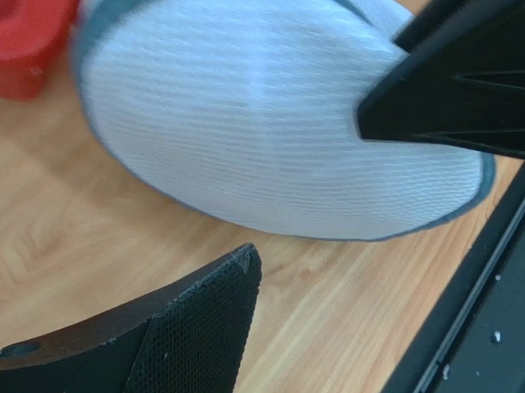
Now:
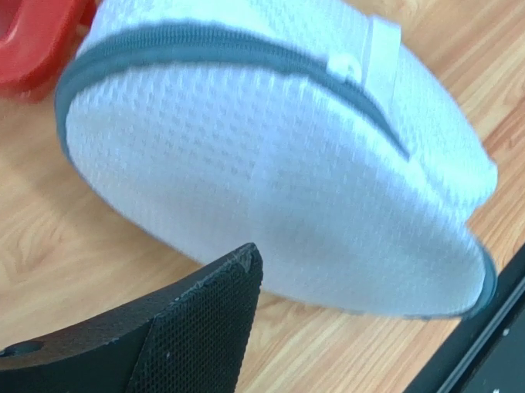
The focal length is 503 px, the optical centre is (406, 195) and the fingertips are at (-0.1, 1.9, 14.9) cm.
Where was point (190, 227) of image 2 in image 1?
[204, 181]
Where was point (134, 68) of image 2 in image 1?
[132, 10]
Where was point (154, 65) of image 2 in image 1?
[146, 2]
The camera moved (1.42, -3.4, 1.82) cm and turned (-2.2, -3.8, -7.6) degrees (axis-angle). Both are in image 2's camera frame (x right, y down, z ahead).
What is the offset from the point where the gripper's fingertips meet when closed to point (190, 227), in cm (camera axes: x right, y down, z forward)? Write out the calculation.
In image 1: (204, 181)
Lens distortion: small
Without the rotation = (204, 181) rotated by (2.2, 3.8, 7.6) degrees = (246, 138)
Parallax in y = 138 - 227 = -89 px
Pixels from centre = 138 - 195 = -57 px
Depth = (focal length × move down - pixels from centre × move ahead) / parallax = (503 × (-3.4) - (-57) × 1.82) / (-89) = (-1710.2 - (-103.74)) / (-89) = -1606.46 / (-89) = 18.1 cm
Right of the camera = (x - centre x) × depth / focal length = (190 - 406) × 18.1 / 503 = -7.8 cm
Down from the camera = (y - centre y) × depth / focal length = (227 - 195) × 18.1 / 503 = 1.2 cm
Offset = (right, down, depth) - fingertips = (-7.8, 1.2, 18.1) - (-0.1, 1.9, 14.9) = (-7.7, -0.7, 3.2) cm
Would the fingertips close on that exact spot? no
